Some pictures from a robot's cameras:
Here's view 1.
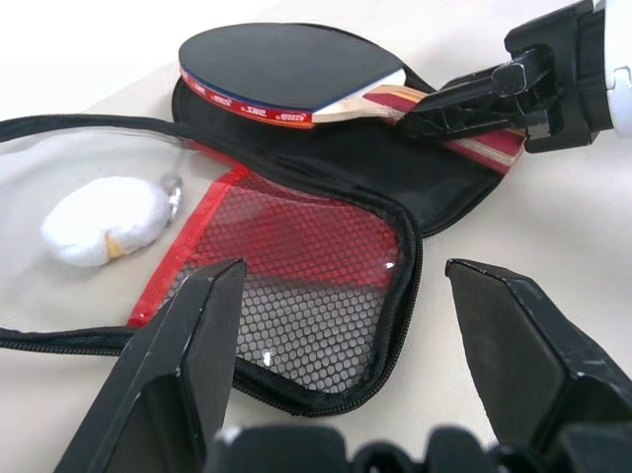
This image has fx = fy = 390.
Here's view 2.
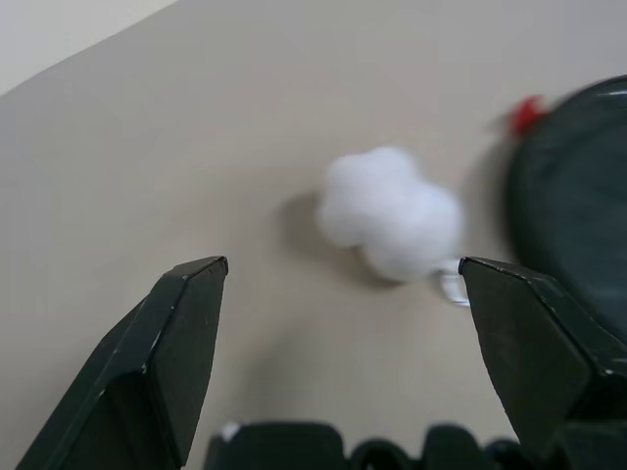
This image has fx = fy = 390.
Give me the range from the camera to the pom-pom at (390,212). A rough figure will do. Looks like 154 millimetres.
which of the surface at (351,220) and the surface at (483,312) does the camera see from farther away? The surface at (351,220) is the more distant one.
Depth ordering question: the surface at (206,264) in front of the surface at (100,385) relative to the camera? No
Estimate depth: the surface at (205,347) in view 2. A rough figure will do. It's about 82 millimetres away.
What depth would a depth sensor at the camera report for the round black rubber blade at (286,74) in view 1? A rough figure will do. Its depth is about 255 millimetres.
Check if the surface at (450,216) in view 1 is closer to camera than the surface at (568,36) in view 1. No
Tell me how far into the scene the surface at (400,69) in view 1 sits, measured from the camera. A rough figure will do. Around 276 millimetres.
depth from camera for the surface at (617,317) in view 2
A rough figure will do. The depth is 151 millimetres.
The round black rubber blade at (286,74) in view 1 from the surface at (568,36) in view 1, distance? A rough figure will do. They're about 157 millimetres apart.
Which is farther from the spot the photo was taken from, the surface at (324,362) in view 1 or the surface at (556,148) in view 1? The more distant is the surface at (556,148) in view 1.
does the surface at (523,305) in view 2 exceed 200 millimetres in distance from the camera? No
